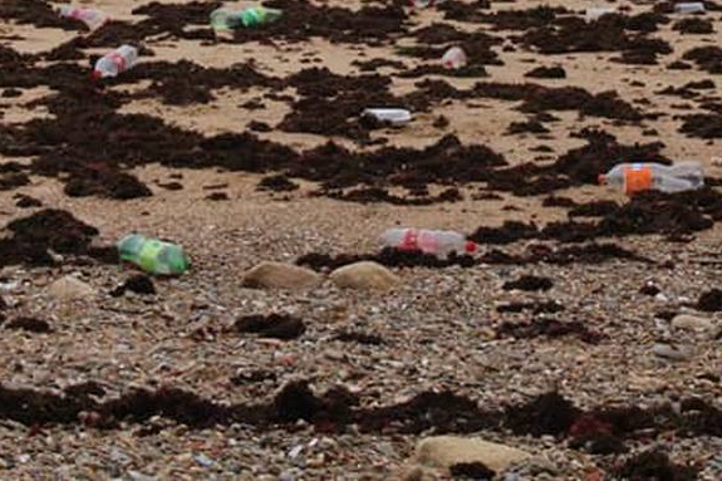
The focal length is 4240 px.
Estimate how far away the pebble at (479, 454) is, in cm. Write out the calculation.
Edge pixels: (413, 451), (530, 457)
Physical span ≈ 25.6 cm
Apparent span = √((530 − 413)² + (457 − 451)²) = 117 px
Depth = focal length × physical span / apparent span = 4240 × 25.6 / 117 = 927.7 cm
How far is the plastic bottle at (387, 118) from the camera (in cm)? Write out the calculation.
Edge pixels: (362, 117), (413, 117)
Physical span ≈ 18.9 cm
Apparent span = 413 − 362 = 51 px
Depth = focal length × physical span / apparent span = 4240 × 18.9 / 51 = 1571.3 cm
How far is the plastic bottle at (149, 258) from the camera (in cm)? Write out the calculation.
Edge pixels: (117, 248), (189, 265)
Physical span ≈ 21.0 cm
Apparent span = √((189 − 117)² + (265 − 248)²) = 74 px
Depth = focal length × physical span / apparent span = 4240 × 21.0 / 74 = 1203.2 cm
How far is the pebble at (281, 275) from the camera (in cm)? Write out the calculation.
Edge pixels: (244, 274), (321, 280)
Physical span ≈ 21.4 cm
Apparent span = √((321 − 244)² + (280 − 274)²) = 77 px
Depth = focal length × physical span / apparent span = 4240 × 21.4 / 77 = 1178.4 cm
